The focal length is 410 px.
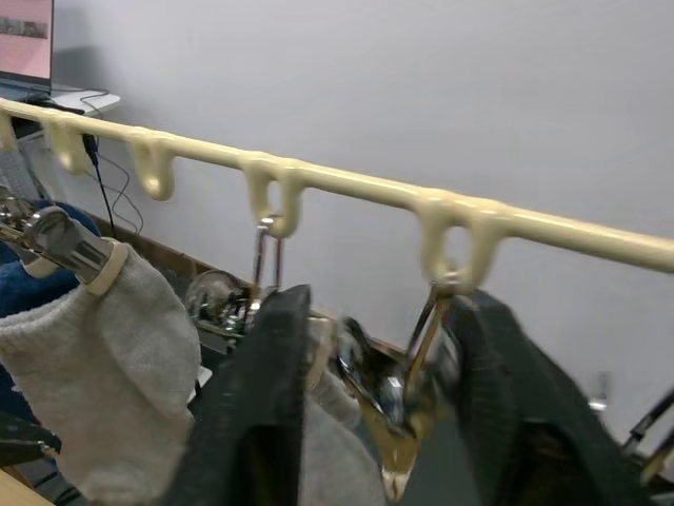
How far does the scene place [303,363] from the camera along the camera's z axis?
7.3 centimetres

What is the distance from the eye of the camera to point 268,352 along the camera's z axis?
0.234ft

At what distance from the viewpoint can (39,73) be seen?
3.063ft

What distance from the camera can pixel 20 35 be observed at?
3.089 ft

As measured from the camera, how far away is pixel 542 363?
0.233 feet
